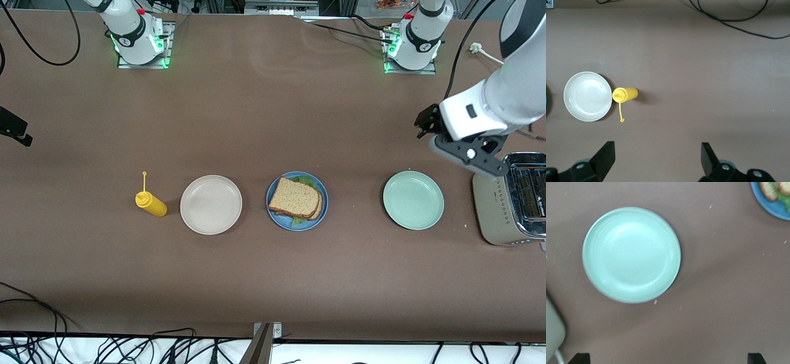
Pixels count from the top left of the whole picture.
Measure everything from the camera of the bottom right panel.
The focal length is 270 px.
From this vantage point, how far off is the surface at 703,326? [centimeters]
62.1 centimeters
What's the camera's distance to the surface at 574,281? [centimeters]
59.7 centimeters
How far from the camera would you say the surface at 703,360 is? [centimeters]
64.5 centimeters
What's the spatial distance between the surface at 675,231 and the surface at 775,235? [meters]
0.216 meters
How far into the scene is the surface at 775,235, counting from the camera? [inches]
22.0 inches
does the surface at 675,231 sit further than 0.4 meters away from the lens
Yes
